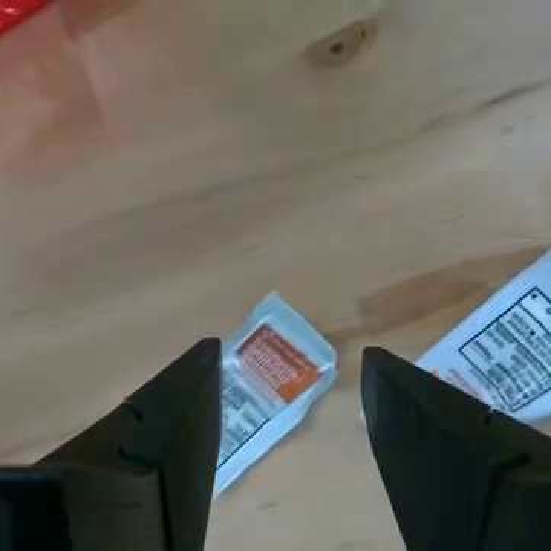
Suppose a robot must pull the white packet @ (x=544, y=349), not push it, so it lines up with the image centre. Which side of the white packet @ (x=544, y=349) should the gripper hold, right or left? Left.
Looking at a see-through print of this image from behind, is the white packet @ (x=544, y=349) to the right or left of the orange label @ (x=271, y=358)? Left.
